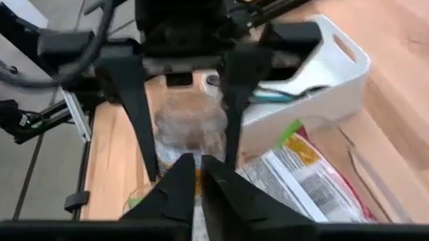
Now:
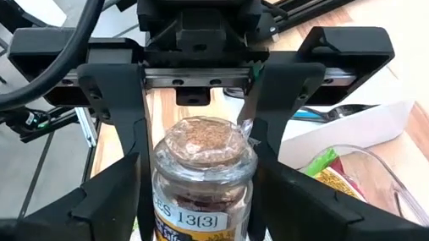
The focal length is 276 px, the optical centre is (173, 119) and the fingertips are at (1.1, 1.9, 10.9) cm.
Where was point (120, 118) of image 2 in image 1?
[127, 97]
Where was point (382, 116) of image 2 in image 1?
[341, 92]
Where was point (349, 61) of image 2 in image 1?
[292, 46]
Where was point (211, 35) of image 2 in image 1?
[190, 32]
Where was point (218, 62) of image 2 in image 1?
[197, 51]
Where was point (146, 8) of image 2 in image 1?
[142, 14]
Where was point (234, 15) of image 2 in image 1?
[208, 17]
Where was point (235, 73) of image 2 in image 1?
[211, 59]
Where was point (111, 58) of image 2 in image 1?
[117, 53]
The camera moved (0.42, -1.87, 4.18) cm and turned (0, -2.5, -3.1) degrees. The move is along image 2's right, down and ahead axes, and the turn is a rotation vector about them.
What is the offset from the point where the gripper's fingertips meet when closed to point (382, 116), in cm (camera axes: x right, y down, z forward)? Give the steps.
Match in image 1: (341, 92)
Lens distortion: small
Without the rotation = (341, 92) rotated by (0, 2.5, 3.1) degrees = (359, 101)
Parallax in x = 359 − 382 = -23 px
Pixels from centre = 359 − 173 = 186 px
Depth = (focal length × move right − pixels from centre × move ahead) ÷ parallax = (276 × 0.42 − 186 × 4.18) ÷ (-23) = (115.92 − 777.48) ÷ (-23) = -661.56 ÷ (-23) = 28.8 cm
Right of the camera ≈ 22.2 cm
Down from the camera ≈ -0.3 cm
Offset = (right, down, depth) − fingertips = (22.2, -0.3, 28.8) − (1.1, 1.9, 10.9) = (21.1, -2.2, 17.9) cm
Between the fingers? no
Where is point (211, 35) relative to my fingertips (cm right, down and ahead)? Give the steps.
Match in image 1: (190, 32)
Lens distortion: small
Without the rotation = (190, 32) rotated by (0, 2.5, 3.1) degrees = (207, 33)
Parallax in x = 207 − 211 = -4 px, too small to triangulate
Depth ≈ 12.4 cm
Right of the camera = (x − centre x) × depth ÷ focal length = (211 − 173) × 12.4 ÷ 276 = 1.7 cm
Down from the camera = (y − centre y) × depth ÷ focal length = (35 − 119) × 12.4 ÷ 276 = -3.8 cm
Offset = (right, down, depth) − fingertips = (1.7, -3.8, 12.4) − (1.1, 1.9, 10.9) = (0.6, -5.7, 1.5) cm
Between the fingers? no
